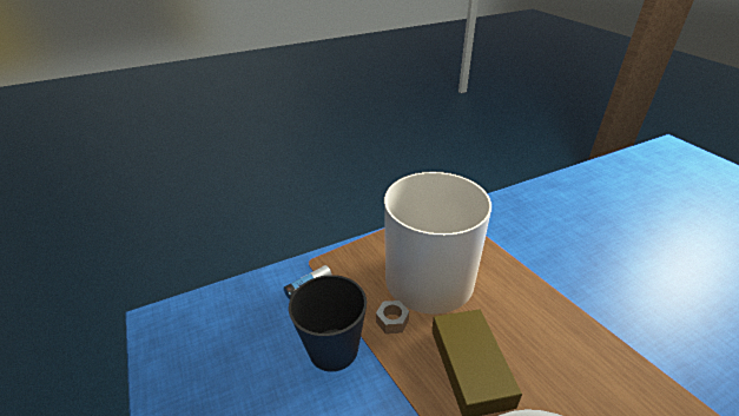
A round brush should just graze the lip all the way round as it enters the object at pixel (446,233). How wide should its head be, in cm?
13.1

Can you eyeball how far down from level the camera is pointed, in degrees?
37

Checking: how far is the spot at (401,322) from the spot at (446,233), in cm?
13.8

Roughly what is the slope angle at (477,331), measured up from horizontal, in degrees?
0

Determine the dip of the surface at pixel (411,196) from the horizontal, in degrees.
90

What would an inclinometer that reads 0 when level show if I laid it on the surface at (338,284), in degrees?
81

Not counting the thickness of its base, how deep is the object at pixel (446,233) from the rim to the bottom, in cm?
14.1

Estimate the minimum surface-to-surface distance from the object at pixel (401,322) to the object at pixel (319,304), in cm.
3.4

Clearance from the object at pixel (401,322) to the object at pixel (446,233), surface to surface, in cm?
1.0

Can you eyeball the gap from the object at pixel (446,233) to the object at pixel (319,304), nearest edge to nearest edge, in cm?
7.0

